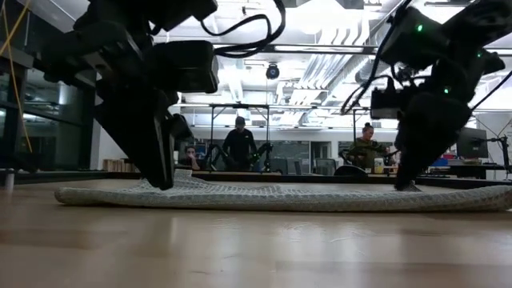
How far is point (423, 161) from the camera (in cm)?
33.1
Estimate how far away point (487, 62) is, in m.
0.342
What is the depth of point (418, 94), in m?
0.283
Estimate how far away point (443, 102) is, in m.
0.271
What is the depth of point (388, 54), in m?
0.361
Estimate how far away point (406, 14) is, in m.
0.350
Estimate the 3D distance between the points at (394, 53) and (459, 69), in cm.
7.9
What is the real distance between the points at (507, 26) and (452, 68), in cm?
8.8
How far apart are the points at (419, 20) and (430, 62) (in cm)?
5.8
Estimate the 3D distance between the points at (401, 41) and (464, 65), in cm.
8.4
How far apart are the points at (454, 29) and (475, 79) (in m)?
0.072
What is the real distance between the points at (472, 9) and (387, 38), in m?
0.105
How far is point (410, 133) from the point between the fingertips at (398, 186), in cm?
7.2
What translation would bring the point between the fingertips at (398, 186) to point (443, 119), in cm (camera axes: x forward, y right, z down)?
-2.3, 4.4, -8.7
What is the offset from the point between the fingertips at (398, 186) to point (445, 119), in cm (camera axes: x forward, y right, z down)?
-2.3, 4.6, -8.7
